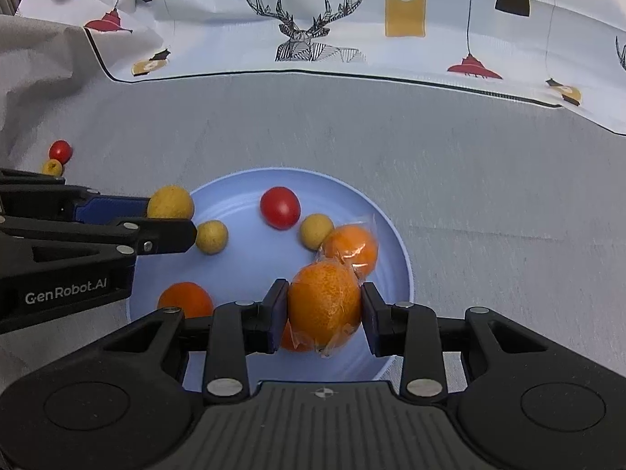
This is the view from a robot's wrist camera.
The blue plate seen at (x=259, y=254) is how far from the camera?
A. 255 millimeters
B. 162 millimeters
A. 255 millimeters

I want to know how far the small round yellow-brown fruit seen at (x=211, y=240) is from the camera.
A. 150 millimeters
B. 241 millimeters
B. 241 millimeters

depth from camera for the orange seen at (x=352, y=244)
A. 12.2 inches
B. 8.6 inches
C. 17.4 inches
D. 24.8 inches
B. 8.6 inches

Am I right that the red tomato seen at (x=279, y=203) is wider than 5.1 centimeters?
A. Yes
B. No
B. No

